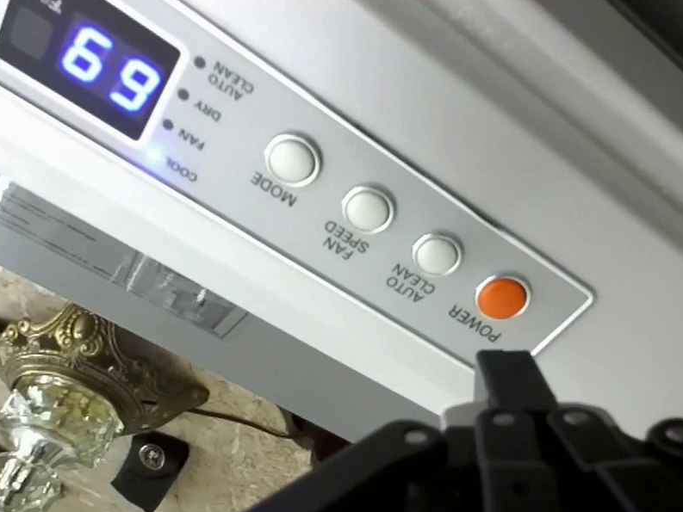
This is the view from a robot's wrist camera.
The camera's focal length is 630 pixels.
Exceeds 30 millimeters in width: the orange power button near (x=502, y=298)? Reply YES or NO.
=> NO
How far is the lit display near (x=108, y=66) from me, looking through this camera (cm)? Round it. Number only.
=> 17
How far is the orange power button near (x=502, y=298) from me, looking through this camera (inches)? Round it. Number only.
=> 8
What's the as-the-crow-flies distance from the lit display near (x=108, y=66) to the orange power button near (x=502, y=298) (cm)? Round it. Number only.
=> 13
